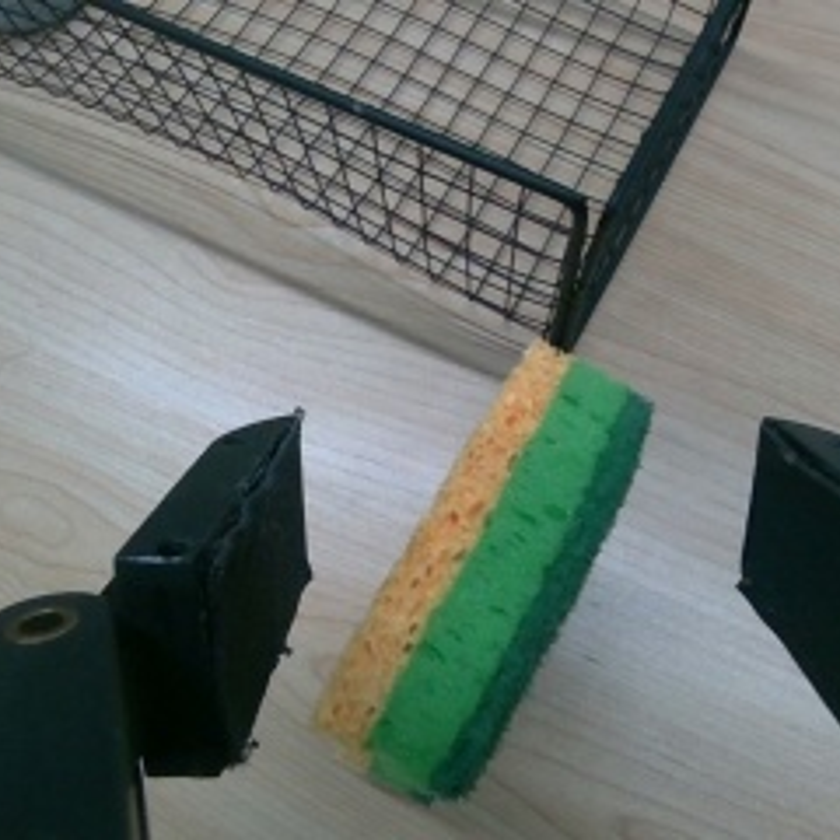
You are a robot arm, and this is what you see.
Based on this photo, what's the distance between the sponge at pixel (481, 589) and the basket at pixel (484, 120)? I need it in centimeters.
about 20.2 cm

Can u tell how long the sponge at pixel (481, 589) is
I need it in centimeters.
about 7.6 cm

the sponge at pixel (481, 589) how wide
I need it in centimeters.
about 2.7 cm

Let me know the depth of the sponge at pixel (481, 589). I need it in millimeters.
about 114 mm

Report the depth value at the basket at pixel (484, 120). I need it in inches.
about 10.5 in

